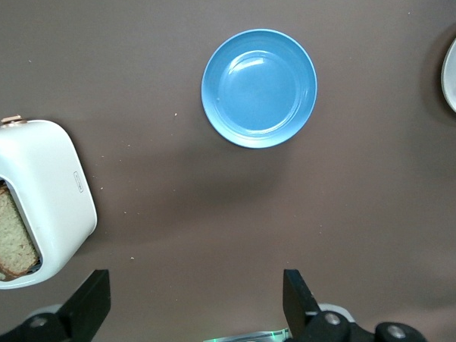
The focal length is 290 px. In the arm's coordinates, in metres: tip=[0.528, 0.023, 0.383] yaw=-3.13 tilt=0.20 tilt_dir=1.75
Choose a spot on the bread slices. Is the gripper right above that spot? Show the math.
Bread slices: pixel (1, 240)
Going straight down, the gripper lands at: (202, 136)
Gap right in the image ~ -0.247 m
Gap up in the image ~ -0.079 m
Image right, in the arm's axes = (cos(yaw), sin(yaw)) = (cos(-3.13), sin(-3.13)) = (-1.000, -0.012)
Image up, in the arm's axes = (-sin(yaw), cos(yaw)) = (0.012, -1.000)
Move = gap right * image right + gap up * image up = -0.247 * (-1.000, -0.012) + (-0.079) * (0.012, -1.000) = (0.246, 0.082) m
New position = tip + move = (0.528, 0.023) + (0.246, 0.082) = (0.774, 0.105) m
Length of the move = sqrt(0.246**2 + 0.082**2) = 0.259 m
Lined up (within 0.02 m)? 0.259 >= 0.02, so no
